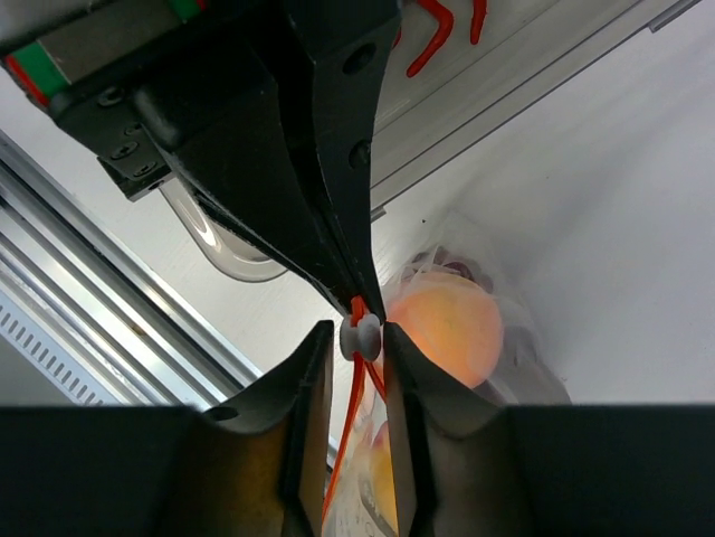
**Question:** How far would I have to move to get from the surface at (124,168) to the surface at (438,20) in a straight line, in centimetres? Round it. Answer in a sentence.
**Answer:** The straight-line distance between the surface at (124,168) and the surface at (438,20) is 29 cm.

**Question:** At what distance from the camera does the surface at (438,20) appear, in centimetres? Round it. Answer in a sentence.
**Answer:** The surface at (438,20) lies at roughly 32 cm from the camera.

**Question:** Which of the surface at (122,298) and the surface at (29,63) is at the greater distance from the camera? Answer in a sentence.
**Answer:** In this photo, of the surface at (122,298) and the surface at (29,63), the more distant one is the surface at (122,298).

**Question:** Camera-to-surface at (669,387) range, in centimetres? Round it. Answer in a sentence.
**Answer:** The camera is separated from the surface at (669,387) by 36 cm.

